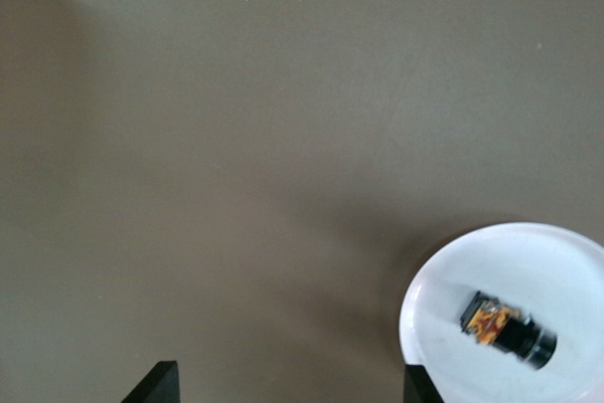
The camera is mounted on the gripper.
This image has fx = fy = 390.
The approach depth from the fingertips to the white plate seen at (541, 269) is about 144 mm.
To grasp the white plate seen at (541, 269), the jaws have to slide right.
